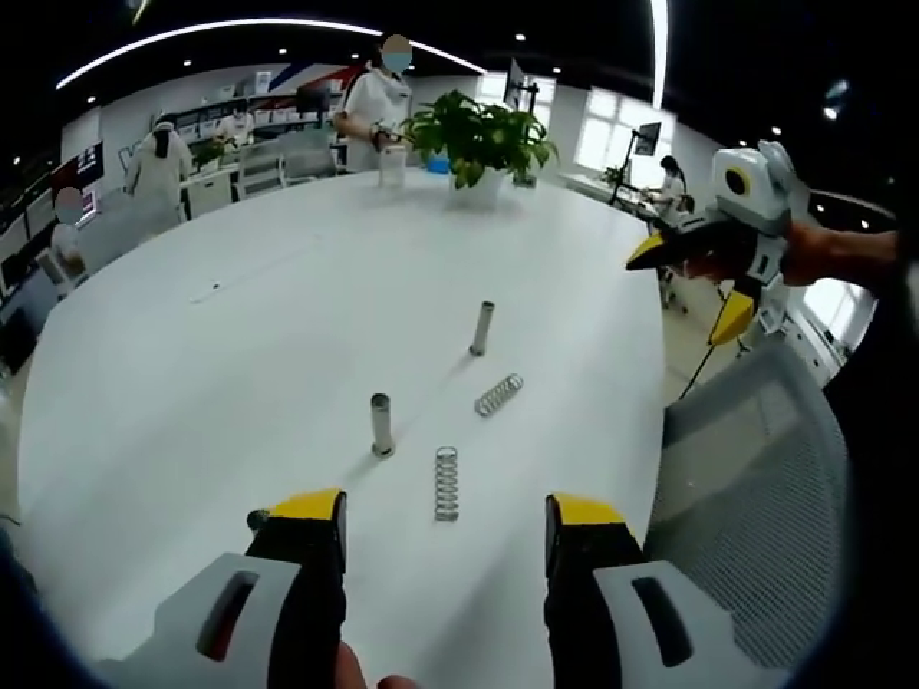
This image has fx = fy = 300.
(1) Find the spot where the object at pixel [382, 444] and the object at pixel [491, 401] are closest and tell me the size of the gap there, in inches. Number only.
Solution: 2.9
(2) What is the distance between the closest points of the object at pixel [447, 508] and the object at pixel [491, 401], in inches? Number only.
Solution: 1.7
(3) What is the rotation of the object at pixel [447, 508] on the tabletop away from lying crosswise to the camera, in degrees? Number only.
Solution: 87
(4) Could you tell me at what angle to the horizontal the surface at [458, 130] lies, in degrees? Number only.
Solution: 81
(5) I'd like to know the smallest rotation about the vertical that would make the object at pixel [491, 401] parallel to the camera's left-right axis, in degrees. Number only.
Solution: 47
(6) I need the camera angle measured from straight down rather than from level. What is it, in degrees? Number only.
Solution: 51
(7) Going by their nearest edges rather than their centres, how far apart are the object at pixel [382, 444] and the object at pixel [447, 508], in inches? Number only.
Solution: 1.2
